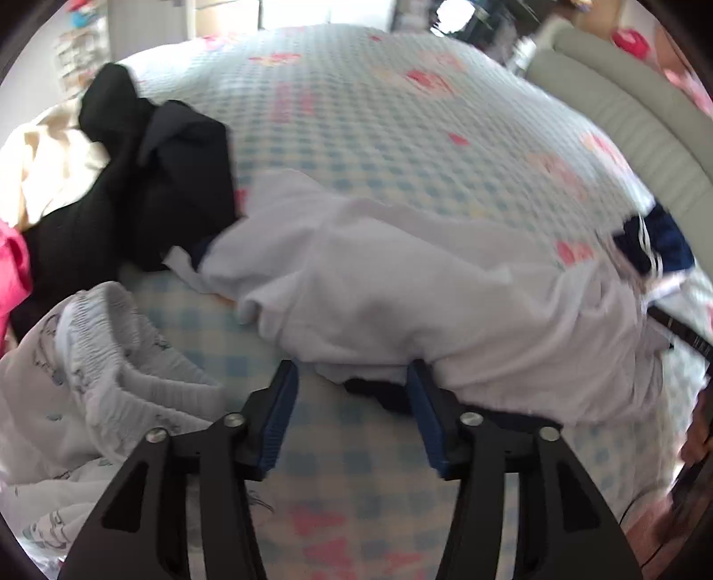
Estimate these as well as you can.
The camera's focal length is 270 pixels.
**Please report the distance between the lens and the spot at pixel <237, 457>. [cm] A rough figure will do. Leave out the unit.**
6

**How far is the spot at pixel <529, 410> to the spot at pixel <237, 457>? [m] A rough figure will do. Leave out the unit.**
0.15

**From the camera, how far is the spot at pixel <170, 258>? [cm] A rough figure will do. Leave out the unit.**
17

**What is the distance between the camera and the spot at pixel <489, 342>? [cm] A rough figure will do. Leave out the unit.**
11

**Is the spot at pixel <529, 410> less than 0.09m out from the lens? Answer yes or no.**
no

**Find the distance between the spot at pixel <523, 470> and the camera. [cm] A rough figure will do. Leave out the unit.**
6

